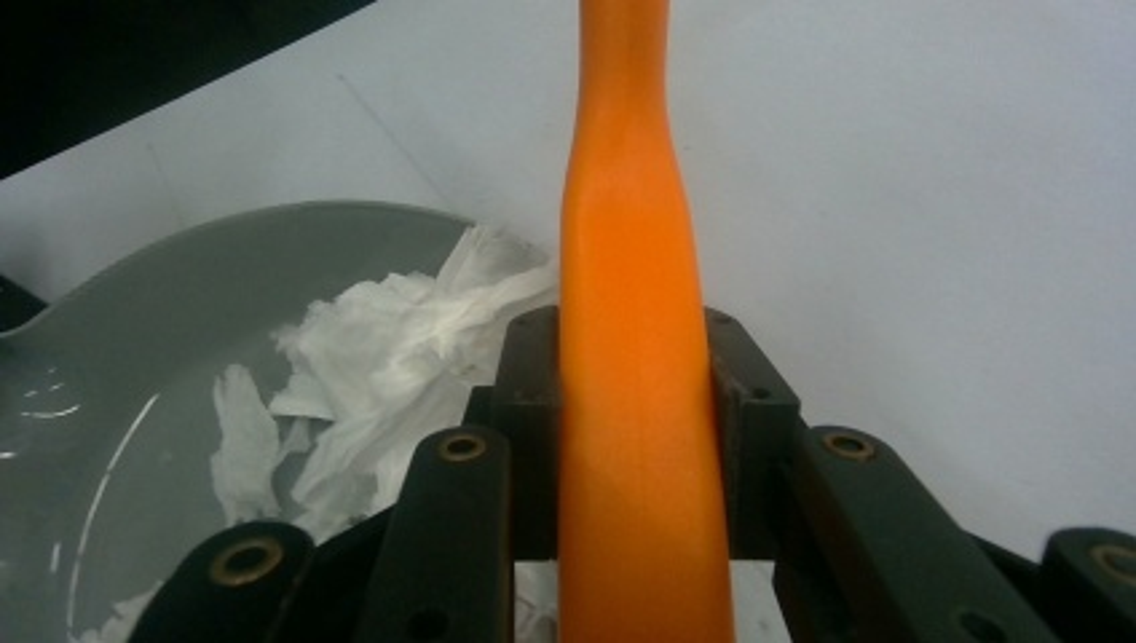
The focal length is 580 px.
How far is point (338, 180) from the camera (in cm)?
23.7
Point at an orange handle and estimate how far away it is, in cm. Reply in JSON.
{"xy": [644, 555], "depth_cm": 7.3}
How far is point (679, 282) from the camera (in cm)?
9.3
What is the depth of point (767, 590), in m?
0.120
